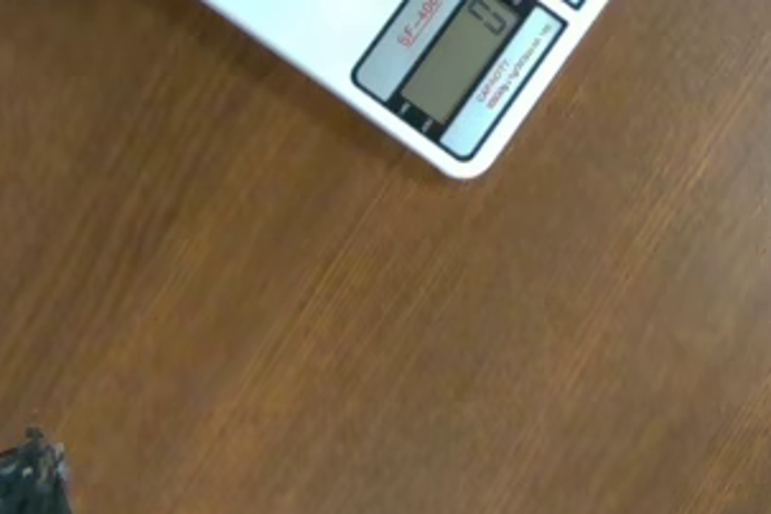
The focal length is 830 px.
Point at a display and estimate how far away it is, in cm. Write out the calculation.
Pixel: (472, 39)
Opposite edges: (422, 108), (500, 1)
Apparent size = √((500 - 422)² + (108 - 1)²) = 132 px
Actual size ≈ 5.1 cm
Depth = focal length × actual size / apparent size = 830 × 5.1 / 132 = 32.1 cm
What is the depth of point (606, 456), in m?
0.320
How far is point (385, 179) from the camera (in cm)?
32.8
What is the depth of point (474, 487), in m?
0.319
